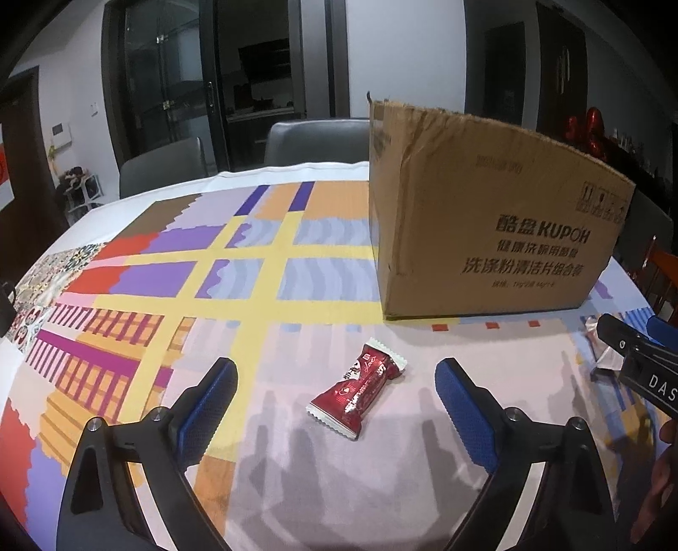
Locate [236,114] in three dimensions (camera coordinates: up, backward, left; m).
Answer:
(2.338, -2.748, 1.334)

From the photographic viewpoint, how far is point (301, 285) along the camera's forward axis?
0.238m

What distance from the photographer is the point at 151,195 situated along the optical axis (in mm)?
556

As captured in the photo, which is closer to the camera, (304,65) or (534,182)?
(534,182)

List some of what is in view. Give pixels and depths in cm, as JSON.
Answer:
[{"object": "red snack", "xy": [357, 389], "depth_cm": 14.3}]

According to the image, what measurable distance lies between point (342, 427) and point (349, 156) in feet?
1.939

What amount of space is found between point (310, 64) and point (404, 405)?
1566 mm

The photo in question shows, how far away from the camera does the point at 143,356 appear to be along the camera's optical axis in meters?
0.177

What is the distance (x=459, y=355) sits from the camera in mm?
173

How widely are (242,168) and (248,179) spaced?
3.079 meters

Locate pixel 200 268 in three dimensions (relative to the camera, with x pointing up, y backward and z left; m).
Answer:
(0.023, -0.269, 0.154)

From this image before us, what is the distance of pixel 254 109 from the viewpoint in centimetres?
276.1

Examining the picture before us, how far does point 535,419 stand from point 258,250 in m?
0.310

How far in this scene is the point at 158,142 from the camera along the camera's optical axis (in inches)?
47.76

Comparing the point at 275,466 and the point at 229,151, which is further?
the point at 229,151

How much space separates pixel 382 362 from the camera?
155 mm

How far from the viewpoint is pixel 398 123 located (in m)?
0.114

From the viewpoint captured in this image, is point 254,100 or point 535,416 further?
point 254,100
